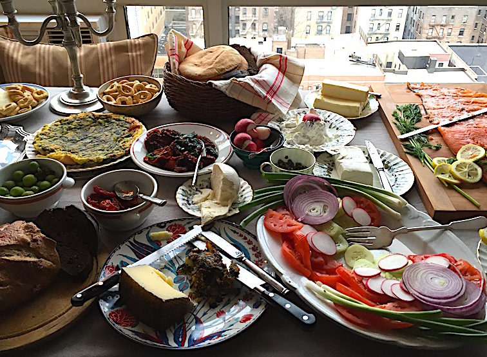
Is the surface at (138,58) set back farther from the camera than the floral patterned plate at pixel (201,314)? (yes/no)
yes
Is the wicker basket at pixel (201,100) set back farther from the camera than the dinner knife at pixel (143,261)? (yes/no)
yes
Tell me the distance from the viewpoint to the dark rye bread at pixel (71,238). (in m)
1.11 meters
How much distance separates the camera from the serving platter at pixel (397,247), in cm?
113 centimeters
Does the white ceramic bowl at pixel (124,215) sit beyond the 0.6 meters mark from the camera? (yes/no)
yes
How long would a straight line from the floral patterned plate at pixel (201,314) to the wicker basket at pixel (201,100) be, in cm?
64 centimeters
